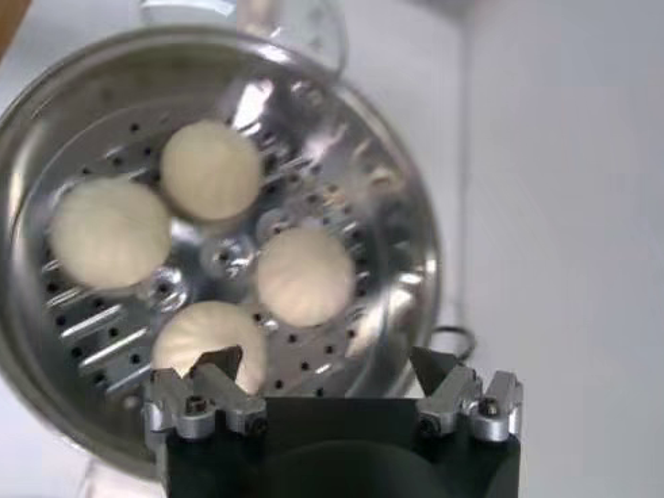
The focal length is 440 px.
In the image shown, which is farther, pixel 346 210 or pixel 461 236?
pixel 461 236

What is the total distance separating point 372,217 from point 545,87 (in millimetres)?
338

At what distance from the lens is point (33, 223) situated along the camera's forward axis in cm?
28.8

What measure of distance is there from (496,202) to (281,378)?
15.51 inches

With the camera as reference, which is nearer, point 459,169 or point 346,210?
point 346,210

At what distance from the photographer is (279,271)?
1.036 ft

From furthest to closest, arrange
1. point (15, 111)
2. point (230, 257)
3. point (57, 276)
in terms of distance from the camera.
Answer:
point (230, 257) > point (57, 276) > point (15, 111)

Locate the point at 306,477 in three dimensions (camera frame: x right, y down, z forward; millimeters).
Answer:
(-7, 64, 123)

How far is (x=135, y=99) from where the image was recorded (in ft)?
1.099

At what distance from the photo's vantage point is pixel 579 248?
17.80 inches

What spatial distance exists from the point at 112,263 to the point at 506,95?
0.574 meters

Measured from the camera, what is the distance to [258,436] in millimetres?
142

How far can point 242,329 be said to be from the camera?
0.283 meters

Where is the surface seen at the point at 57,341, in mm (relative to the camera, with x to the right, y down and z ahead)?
(-178, 60, 276)

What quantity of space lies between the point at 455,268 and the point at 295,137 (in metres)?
0.320

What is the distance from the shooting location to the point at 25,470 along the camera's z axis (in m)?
0.360

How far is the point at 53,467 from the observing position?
0.368m

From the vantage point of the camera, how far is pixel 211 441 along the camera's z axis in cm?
13.8

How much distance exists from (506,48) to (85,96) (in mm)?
593

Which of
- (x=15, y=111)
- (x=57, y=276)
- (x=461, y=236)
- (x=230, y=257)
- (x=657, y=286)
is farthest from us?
(x=461, y=236)

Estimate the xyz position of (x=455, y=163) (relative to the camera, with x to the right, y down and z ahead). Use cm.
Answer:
(18.2, -12.8, 67.1)

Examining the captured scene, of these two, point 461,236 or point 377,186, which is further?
point 461,236

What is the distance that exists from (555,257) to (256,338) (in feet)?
1.124
